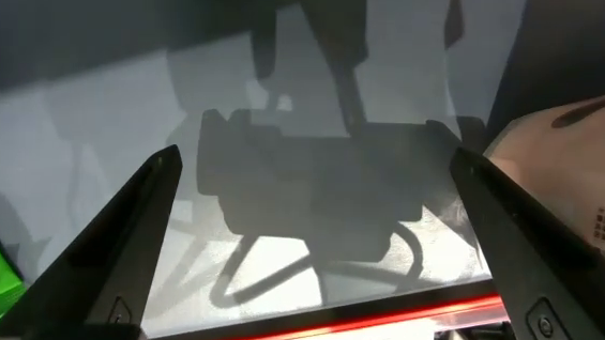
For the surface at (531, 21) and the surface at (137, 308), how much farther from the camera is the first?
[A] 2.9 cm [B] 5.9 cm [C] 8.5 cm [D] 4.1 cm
B
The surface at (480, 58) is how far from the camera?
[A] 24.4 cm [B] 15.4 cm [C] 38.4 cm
B
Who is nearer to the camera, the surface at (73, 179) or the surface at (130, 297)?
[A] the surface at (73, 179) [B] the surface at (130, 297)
B
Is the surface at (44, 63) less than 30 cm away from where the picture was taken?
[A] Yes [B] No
A
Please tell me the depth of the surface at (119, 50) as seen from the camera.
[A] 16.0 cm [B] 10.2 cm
A
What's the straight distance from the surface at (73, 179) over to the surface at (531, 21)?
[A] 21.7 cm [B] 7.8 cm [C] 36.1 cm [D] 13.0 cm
A
